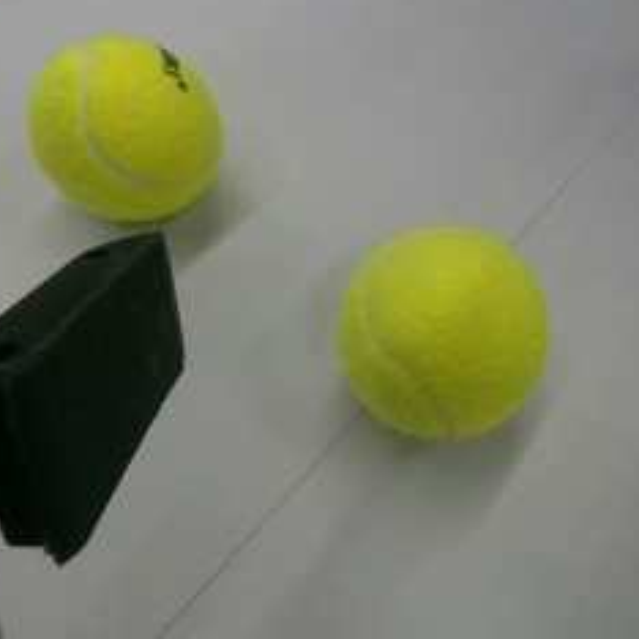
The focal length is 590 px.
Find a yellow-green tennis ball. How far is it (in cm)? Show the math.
Pixel: (124, 126)
Edges: (64, 188), (187, 64)
Apparent size = √((187 - 64)² + (188 - 64)²) = 175 px
Real size ≈ 6.1 cm
Depth = focal length · real size / apparent size = 590 · 6.1 / 175 = 20.6 cm
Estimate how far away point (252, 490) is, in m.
0.19
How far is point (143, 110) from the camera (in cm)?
19.7
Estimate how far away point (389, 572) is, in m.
0.18
